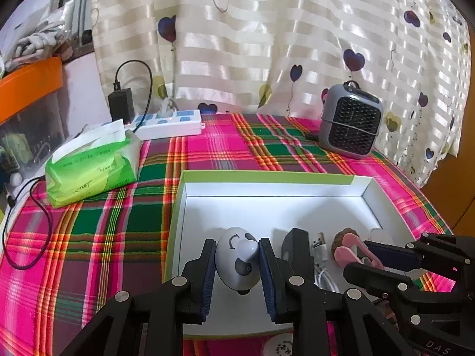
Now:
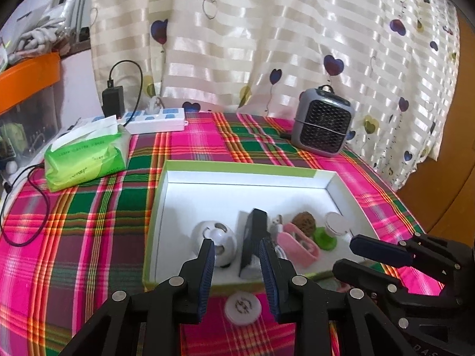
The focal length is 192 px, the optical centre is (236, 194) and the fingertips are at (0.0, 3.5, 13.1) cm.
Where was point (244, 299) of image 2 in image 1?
[286, 341]
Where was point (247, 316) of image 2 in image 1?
out of view
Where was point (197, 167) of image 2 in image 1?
[218, 177]
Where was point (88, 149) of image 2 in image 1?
[92, 159]
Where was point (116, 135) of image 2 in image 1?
[124, 142]
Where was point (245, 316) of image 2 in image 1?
out of view
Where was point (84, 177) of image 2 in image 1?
[89, 191]
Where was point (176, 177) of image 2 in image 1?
[196, 190]
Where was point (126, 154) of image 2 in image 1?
[136, 164]
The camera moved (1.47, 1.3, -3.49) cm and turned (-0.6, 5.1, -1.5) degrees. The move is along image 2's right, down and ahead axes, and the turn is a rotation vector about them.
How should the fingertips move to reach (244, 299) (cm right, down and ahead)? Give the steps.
In image 1: (286, 341)
Lens distortion: too large to triangulate
Estimated depth ~ 13.1 cm
Right of the camera ~ 0.6 cm
Down from the camera ~ 7.9 cm
Offset = (right, down, depth) - fingertips = (0.6, 7.9, 13.1) - (0.0, 3.5, 13.1) = (0.6, 4.4, 0.0) cm
If I closed now, would that point be between the fingertips? no
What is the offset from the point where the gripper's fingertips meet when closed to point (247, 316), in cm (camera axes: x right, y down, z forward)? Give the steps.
In image 1: out of view, so can't triangulate
Estimated depth ~ 12.1 cm
Right of the camera ~ 0.8 cm
Down from the camera ~ 8.9 cm
Offset = (right, down, depth) - fingertips = (0.8, 8.9, 12.1) - (0.0, 3.5, 13.1) = (0.8, 5.4, -1.0) cm
If I closed now, would that point be between the fingertips? no
